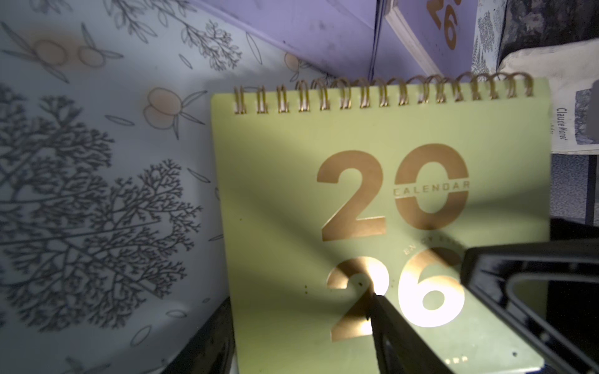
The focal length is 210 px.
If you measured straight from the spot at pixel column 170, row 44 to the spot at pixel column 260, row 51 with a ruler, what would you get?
About 3.9 cm, straight-line.
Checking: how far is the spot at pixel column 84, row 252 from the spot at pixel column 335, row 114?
Roughly 10.1 cm.
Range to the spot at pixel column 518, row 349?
10.5 cm.
